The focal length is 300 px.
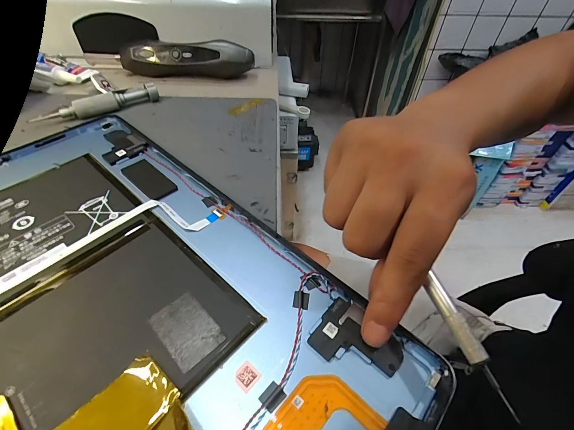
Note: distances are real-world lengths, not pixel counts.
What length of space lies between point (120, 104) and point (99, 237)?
0.523ft

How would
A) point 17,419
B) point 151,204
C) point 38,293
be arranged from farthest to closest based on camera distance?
point 151,204 > point 38,293 > point 17,419

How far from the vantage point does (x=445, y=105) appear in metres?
0.197

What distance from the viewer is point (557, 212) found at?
1.382 m

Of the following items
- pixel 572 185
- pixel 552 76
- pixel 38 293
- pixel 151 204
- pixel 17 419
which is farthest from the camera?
pixel 572 185

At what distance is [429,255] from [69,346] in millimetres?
169

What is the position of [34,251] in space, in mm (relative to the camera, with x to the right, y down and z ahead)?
(-145, 21, 173)

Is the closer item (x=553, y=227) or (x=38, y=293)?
(x=38, y=293)

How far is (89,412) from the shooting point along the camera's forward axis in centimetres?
12.1

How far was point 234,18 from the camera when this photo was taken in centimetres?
33.3

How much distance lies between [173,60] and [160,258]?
0.807 feet

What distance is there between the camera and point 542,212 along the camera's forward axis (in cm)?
138.7

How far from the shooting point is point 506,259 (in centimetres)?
120.4

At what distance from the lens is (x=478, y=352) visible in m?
0.120

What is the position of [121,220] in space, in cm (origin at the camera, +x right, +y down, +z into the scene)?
(-10.5, 0.4, 19.1)

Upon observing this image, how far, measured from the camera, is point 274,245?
18.4 centimetres

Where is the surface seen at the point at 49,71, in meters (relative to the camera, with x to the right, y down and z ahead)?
(-0.247, -0.150, 0.314)

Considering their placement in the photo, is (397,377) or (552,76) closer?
(397,377)

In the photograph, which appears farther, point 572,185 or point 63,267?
point 572,185

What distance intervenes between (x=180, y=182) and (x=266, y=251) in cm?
8.8

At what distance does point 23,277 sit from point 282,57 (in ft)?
3.353

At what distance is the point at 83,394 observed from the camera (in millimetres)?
126
